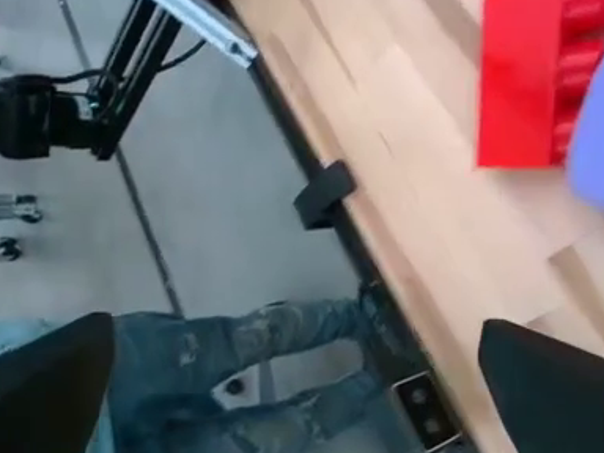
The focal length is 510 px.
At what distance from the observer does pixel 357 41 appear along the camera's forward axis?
378 millimetres

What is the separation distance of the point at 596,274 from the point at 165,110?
1.976 m

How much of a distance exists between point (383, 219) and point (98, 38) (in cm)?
252.9

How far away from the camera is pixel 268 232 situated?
1.677 metres

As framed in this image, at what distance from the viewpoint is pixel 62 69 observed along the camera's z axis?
2.785 m

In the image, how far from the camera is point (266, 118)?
163.9cm

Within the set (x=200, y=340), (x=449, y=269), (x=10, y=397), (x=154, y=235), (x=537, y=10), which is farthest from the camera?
(x=154, y=235)

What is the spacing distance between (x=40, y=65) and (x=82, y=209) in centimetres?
103.4

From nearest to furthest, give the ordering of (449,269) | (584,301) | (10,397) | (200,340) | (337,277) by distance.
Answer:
(10,397) < (584,301) < (449,269) < (200,340) < (337,277)

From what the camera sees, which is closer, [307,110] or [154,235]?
[307,110]

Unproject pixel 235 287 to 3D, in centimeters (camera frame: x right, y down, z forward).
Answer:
(-24.3, 21.8, 181.2)

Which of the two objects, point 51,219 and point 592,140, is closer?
point 592,140

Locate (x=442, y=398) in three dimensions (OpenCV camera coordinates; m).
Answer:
(0.089, 0.110, 0.331)

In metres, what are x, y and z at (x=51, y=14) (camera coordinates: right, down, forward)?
(-1.446, -1.219, 2.849)

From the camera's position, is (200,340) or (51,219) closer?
(200,340)

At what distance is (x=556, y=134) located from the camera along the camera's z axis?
0.266 meters

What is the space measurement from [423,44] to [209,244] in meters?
1.627

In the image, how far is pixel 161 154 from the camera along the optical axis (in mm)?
2105

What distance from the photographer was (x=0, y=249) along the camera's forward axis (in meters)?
3.407

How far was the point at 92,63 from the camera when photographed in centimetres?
252.3

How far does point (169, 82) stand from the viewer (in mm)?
2039

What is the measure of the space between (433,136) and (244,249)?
1.460m

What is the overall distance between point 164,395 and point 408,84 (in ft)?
1.493
